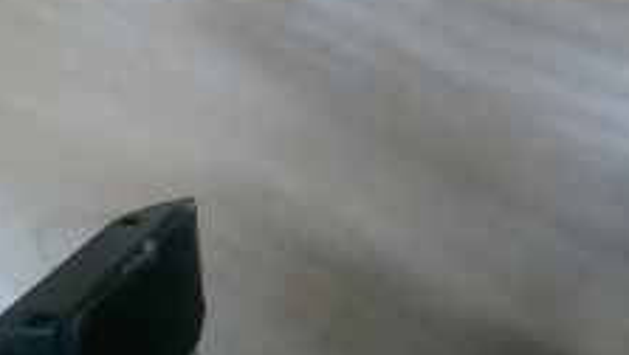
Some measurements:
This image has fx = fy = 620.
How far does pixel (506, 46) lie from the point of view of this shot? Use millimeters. 129 mm.
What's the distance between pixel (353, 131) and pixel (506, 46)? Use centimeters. 3.8 cm.
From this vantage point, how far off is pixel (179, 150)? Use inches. 5.2 in.
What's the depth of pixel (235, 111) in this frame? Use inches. 5.2 in.
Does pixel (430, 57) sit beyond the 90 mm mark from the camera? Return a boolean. True
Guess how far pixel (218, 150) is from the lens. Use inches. 5.1 in.
